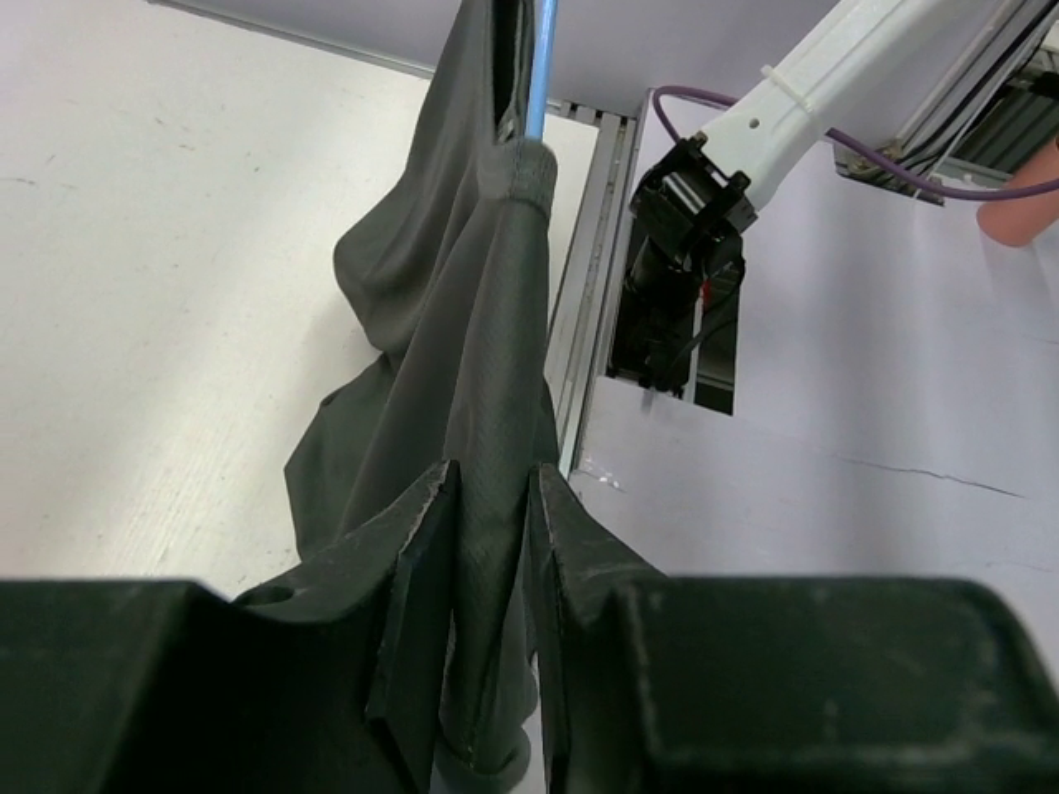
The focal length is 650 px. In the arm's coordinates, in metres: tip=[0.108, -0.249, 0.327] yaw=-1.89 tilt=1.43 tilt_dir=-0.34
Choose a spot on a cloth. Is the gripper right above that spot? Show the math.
Cloth: pixel (482, 331)
Spot straight below the gripper: (493, 476)
Gap right in the image ~ -0.006 m
Gap up in the image ~ 0.028 m
Image right, in the arm's axes = (cos(yaw), sin(yaw)) = (cos(-1.89), sin(-1.89)) = (-0.314, -0.949)
Image up, in the arm's axes = (-sin(yaw), cos(yaw)) = (0.949, -0.314)
Move = gap right * image right + gap up * image up = -0.006 * (-0.314, -0.949) + 0.028 * (0.949, -0.314) = (0.028, -0.003) m
Goal = tip + move = (0.108, -0.249) + (0.028, -0.003) = (0.136, -0.252) m
Length of the move = sqrt(0.028**2 + (-0.003)**2) = 0.028 m
Lined up (within 0.02 m)? 0.028 >= 0.02, so no
